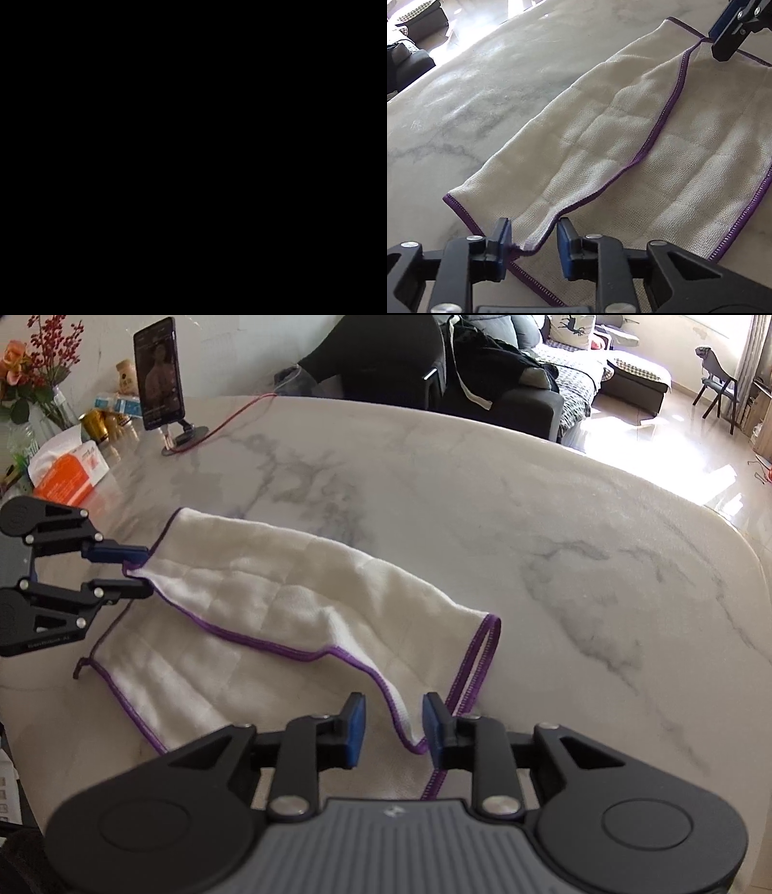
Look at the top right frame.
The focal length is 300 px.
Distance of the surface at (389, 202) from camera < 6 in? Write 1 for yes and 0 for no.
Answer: 0
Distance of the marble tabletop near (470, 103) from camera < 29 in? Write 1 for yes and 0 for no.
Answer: 1
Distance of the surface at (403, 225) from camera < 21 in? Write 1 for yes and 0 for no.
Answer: 1
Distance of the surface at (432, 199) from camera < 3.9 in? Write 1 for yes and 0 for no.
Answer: 0
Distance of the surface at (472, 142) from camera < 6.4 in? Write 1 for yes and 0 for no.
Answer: 0
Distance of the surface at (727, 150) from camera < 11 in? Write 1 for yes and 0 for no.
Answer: 1
